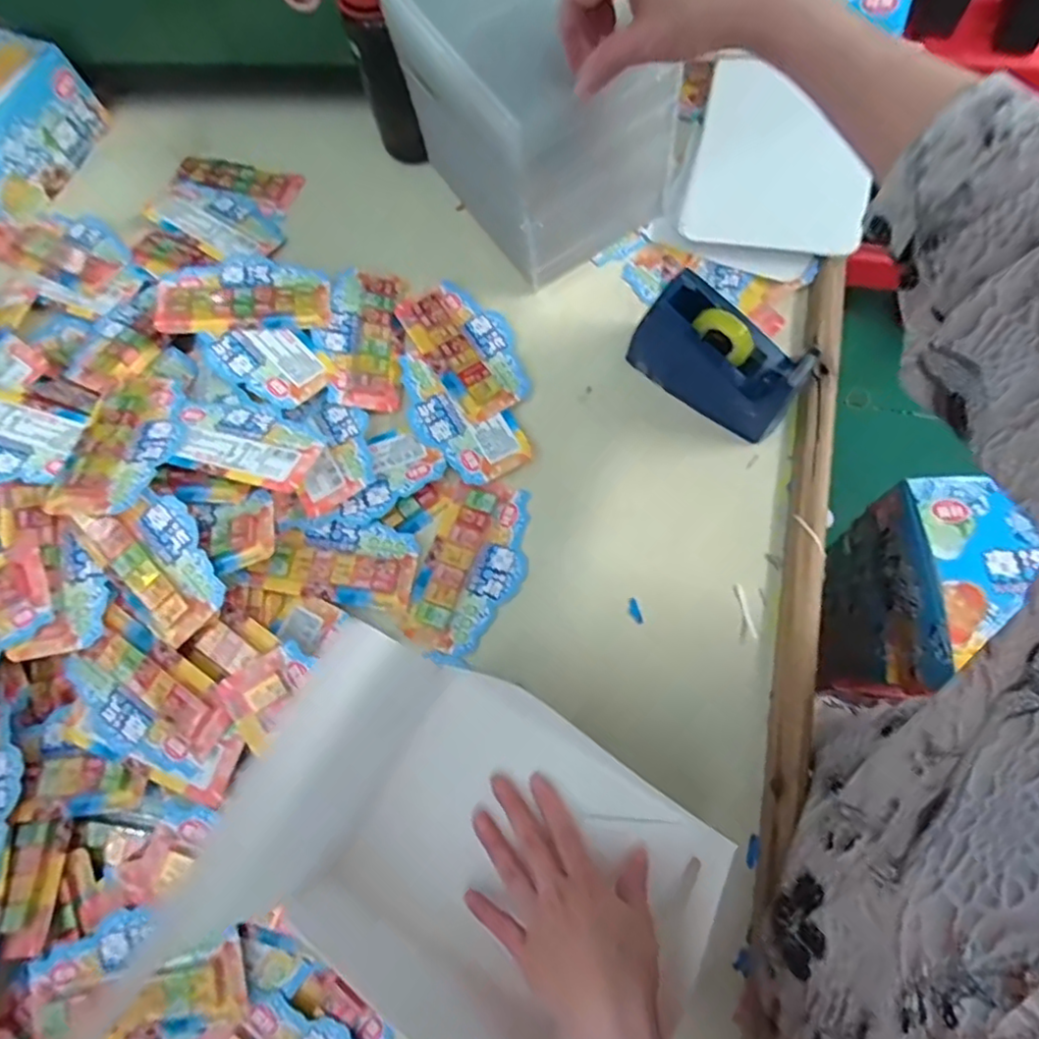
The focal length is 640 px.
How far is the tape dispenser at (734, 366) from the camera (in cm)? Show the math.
Edge pixels: (648, 309), (793, 401)
True size ~ 13.9 cm
Size in pixels = sqrt((793 - 648)**2 + (401 - 309)**2) = 172 px
Distance from the camera = focal length * true size / size in pixels = 640 * 13.9 / 172 = 51.7 cm
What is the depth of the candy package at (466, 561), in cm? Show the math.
Edge pixels: (480, 486), (454, 664)
True size ~ 14.6 cm
Size in pixels = sqrt((480 - 454)**2 + (664 - 486)**2) = 180 px
Distance from the camera = focal length * true size / size in pixels = 640 * 14.6 / 180 = 51.9 cm
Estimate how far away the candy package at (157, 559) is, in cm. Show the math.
Edge pixels: (75, 517), (180, 647)
True size ~ 12.6 cm
Size in pixels = sqrt((180 - 75)**2 + (647 - 517)**2) = 167 px
Distance from the camera = focal length * true size / size in pixels = 640 * 12.6 / 167 = 48.3 cm
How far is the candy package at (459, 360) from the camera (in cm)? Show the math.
Edge pixels: (431, 288), (508, 408)
True size ~ 12.7 cm
Size in pixels = sqrt((508 - 431)**2 + (408 - 288)**2) = 143 px
Distance from the camera = focal length * true size / size in pixels = 640 * 12.7 / 143 = 56.8 cm
